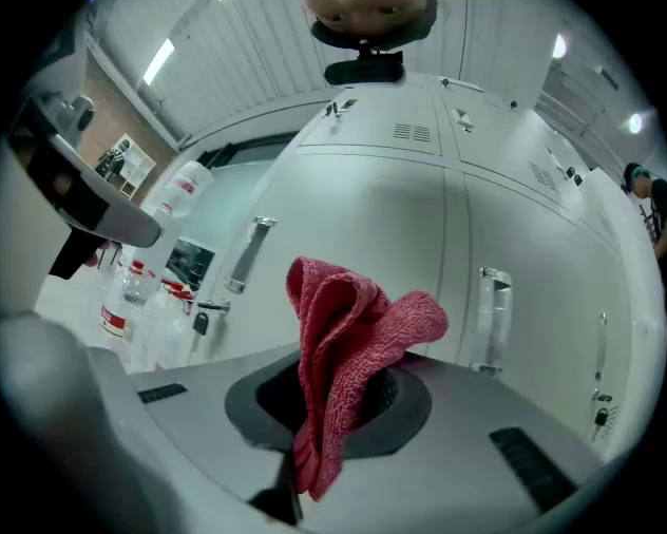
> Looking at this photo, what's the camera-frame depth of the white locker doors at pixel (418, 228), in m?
0.154m
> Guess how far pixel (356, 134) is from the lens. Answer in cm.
23.7cm
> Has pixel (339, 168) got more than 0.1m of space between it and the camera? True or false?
true
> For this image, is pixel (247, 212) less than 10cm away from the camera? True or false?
false
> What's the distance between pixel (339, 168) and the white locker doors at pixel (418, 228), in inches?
5.7in
